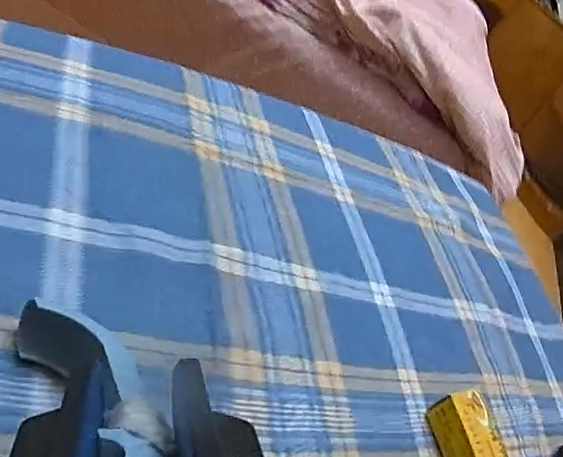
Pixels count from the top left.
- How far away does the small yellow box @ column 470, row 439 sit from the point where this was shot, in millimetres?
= 201
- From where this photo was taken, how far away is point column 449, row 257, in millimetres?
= 325
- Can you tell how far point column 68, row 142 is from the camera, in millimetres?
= 206
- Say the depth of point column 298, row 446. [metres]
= 0.173
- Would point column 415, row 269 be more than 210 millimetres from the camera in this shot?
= Yes
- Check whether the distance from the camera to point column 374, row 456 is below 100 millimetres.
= No
